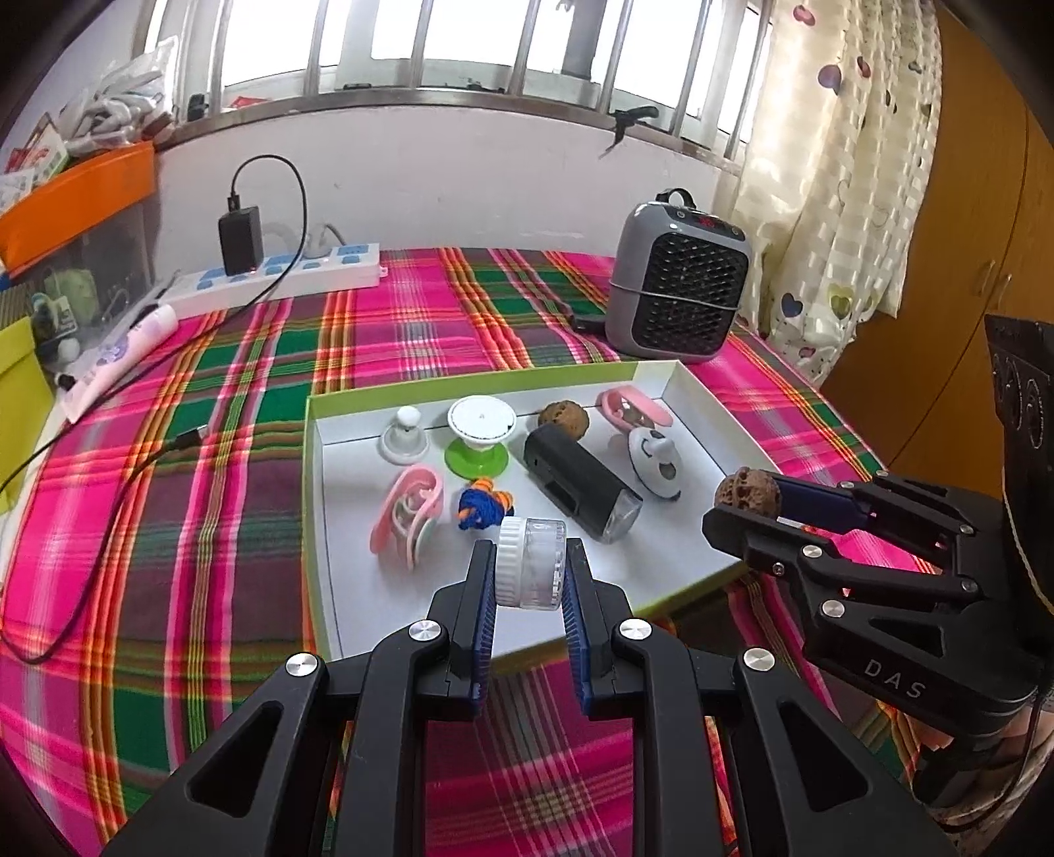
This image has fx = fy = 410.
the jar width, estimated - 1.9 centimeters
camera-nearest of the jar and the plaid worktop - the jar
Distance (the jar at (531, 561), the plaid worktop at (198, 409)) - 25.4 centimeters
